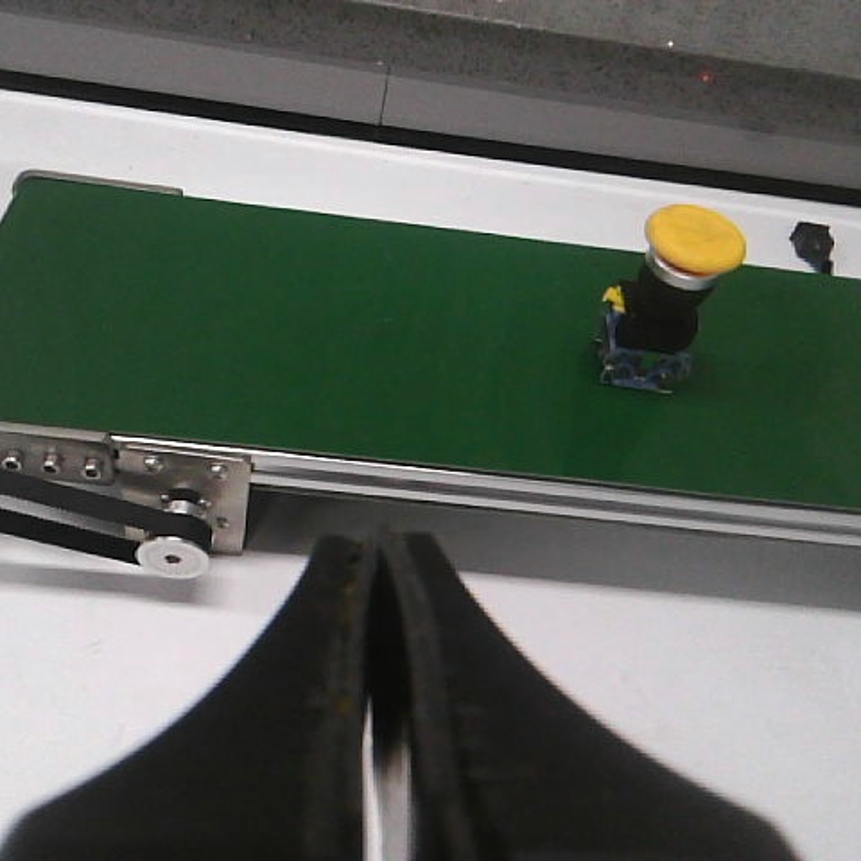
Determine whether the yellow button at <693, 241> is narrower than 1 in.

no

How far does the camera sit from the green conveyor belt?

about 14.6 in

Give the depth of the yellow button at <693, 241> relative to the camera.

about 13.1 in

